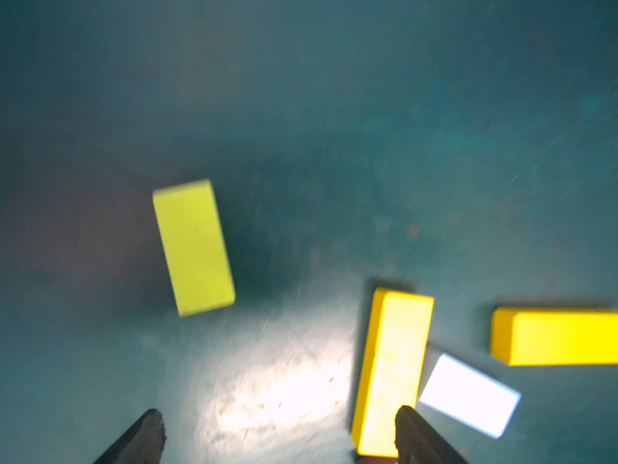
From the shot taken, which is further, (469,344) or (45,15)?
(469,344)

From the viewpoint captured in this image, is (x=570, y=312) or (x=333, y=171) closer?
(x=333, y=171)

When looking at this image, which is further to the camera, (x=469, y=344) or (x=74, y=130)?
(x=469, y=344)

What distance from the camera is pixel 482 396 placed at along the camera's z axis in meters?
0.18

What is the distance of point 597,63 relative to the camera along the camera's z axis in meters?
0.20

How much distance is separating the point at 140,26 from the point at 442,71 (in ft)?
0.57

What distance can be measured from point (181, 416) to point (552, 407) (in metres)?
0.25

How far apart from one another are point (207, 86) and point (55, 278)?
0.423ft

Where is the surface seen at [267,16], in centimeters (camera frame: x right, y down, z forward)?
(-2.4, -11.1, 15.8)

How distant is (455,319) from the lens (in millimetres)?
185

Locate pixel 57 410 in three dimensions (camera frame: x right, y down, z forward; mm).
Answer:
(-142, 94, 132)

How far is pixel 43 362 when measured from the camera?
0.430ft

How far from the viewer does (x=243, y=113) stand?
155 millimetres

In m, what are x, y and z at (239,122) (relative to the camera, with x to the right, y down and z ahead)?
(-0.040, -0.057, 0.155)

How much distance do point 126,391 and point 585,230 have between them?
1.000ft

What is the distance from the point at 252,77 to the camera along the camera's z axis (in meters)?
0.16

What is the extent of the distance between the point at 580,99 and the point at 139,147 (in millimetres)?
272

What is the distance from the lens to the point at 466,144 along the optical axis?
18.5cm

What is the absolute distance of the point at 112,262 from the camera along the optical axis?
0.14 metres

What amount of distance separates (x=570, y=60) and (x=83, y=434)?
36.2 cm

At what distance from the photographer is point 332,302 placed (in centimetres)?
16.7
